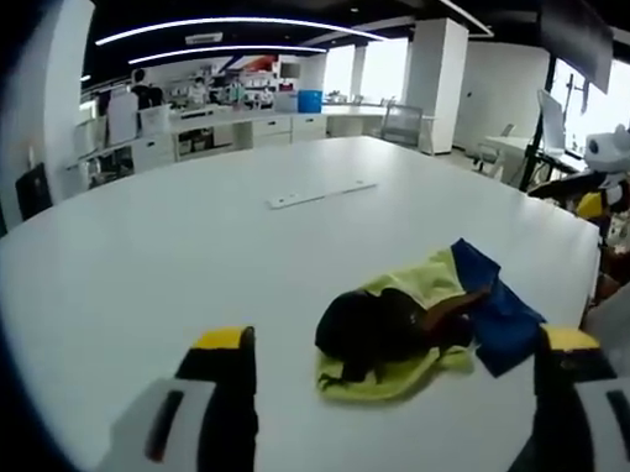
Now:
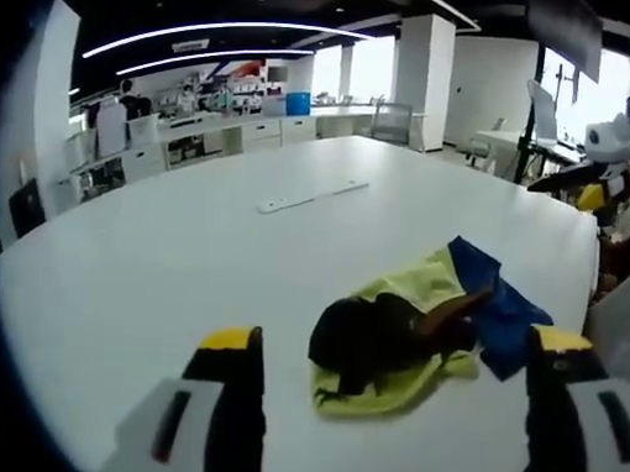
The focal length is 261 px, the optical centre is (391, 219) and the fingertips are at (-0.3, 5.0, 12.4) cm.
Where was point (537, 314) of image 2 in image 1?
[533, 316]
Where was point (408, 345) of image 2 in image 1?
[409, 338]
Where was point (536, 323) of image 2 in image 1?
[542, 323]
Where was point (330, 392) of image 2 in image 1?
[333, 378]
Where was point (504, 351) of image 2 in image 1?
[500, 349]
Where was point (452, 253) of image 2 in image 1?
[454, 255]
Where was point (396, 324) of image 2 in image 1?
[400, 318]
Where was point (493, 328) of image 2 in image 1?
[490, 326]
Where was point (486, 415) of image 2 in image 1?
[479, 408]
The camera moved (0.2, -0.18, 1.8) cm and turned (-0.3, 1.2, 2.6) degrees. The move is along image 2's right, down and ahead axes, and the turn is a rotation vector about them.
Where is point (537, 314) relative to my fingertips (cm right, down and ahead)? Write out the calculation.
In image 1: (533, 316)
Lens distortion: too large to triangulate
Depth by eye ≈ 28.2 cm
Right of the camera ≈ 18.9 cm
Down from the camera ≈ 12.3 cm
Offset = (right, down, depth) − fingertips = (18.9, 12.3, 28.2) − (-0.3, 5.0, 12.4) = (19.2, 7.3, 15.8) cm
Between the fingers? no
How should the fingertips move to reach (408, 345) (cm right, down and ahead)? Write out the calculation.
In image 1: (409, 338)
Lens distortion: too large to triangulate
Depth by eye ≈ 21.3 cm
Right of the camera ≈ 1.5 cm
Down from the camera ≈ 11.2 cm
Offset = (right, down, depth) − fingertips = (1.5, 11.2, 21.3) − (-0.3, 5.0, 12.4) = (1.8, 6.2, 8.9) cm
Between the fingers? no
